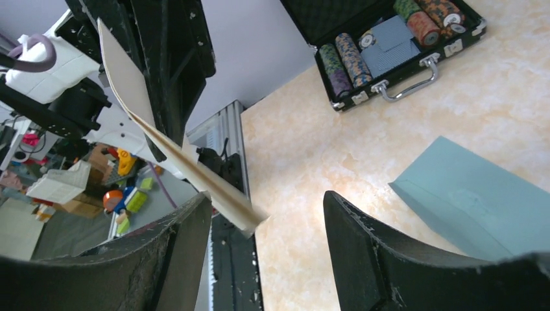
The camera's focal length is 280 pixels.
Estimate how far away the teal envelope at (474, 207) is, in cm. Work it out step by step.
Actual size ≈ 13.1 cm
Endpoints: (454, 244), (497, 166)
Apparent size = √((497 - 454)² + (244 - 166)²) = 89 px
Depth = focal length × actual size / apparent size = 280 × 13.1 / 89 = 41.2 cm
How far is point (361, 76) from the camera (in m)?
0.569
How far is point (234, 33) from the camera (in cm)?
70.8
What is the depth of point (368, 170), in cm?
51.6
